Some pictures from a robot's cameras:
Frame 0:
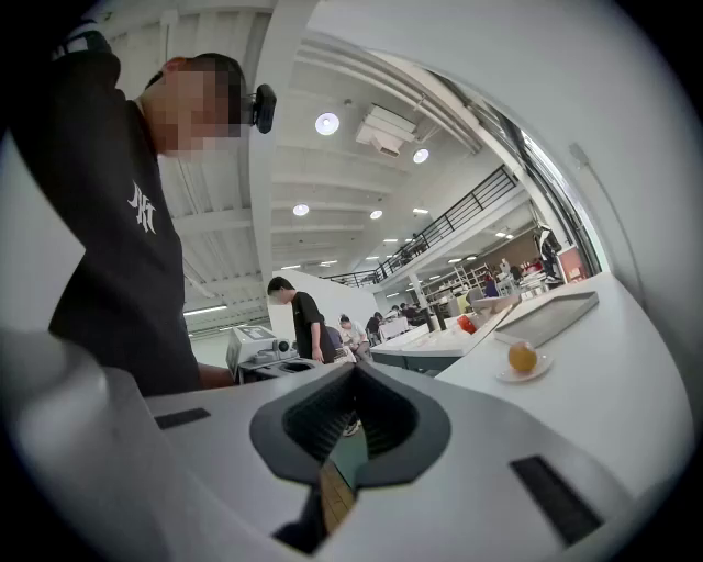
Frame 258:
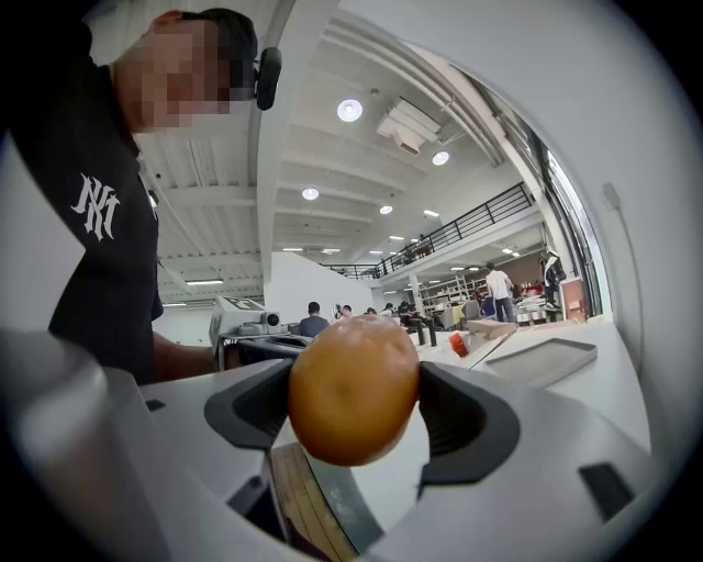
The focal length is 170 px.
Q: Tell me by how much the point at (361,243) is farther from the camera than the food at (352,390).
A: approximately 7.27 metres
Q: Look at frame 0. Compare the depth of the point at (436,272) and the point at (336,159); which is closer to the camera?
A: the point at (336,159)
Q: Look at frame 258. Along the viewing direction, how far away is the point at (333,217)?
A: approximately 5.82 metres
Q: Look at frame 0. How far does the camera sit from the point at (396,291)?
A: approximately 7.22 metres
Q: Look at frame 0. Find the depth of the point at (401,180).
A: approximately 5.20 metres
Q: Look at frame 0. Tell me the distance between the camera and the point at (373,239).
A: approximately 6.82 metres
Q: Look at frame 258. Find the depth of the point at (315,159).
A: approximately 3.82 metres
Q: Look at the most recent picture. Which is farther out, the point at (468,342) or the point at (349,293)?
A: the point at (349,293)
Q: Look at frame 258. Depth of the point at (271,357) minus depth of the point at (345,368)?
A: approximately 0.07 metres
